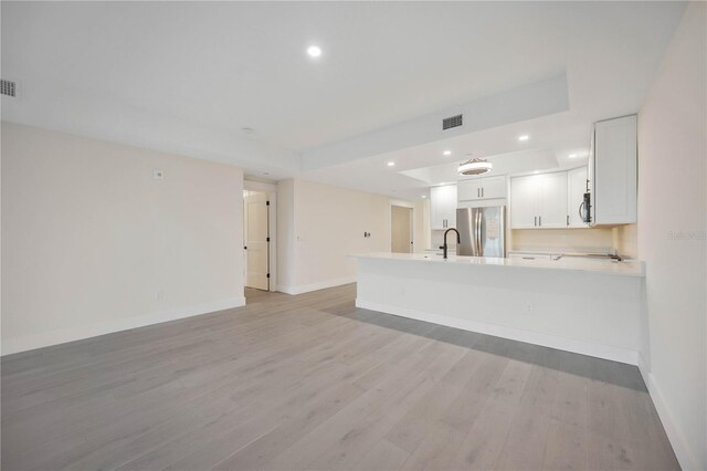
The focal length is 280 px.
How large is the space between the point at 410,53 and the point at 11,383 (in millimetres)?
4337

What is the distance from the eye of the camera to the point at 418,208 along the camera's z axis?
9.62 meters

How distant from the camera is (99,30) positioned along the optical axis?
2.10 metres

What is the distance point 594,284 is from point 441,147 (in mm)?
2271

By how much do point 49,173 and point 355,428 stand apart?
4.22 meters

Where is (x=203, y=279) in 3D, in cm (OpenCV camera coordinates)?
(-243, 71, 463)

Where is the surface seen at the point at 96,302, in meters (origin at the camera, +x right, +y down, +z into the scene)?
(-3.23, 0.84, 3.58)

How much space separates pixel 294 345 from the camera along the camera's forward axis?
3186 millimetres

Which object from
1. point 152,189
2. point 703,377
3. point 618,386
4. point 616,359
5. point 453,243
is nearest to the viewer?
point 703,377

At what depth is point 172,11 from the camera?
193 centimetres

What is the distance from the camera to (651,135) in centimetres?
223

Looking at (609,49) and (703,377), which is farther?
(609,49)

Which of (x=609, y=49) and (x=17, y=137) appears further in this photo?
(x=17, y=137)

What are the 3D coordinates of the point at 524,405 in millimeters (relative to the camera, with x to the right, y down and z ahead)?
(1224, 1216, 2043)

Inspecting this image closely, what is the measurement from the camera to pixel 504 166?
5566 millimetres

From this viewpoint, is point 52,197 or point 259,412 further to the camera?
point 52,197

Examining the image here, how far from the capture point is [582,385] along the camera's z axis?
2.30 metres

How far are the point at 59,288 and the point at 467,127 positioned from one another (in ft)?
16.6

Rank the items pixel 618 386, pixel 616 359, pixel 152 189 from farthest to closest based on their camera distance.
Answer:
1. pixel 152 189
2. pixel 616 359
3. pixel 618 386

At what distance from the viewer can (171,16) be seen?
1966 millimetres

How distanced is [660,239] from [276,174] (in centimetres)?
520

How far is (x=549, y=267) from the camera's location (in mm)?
2828

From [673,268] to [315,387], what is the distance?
2.54m
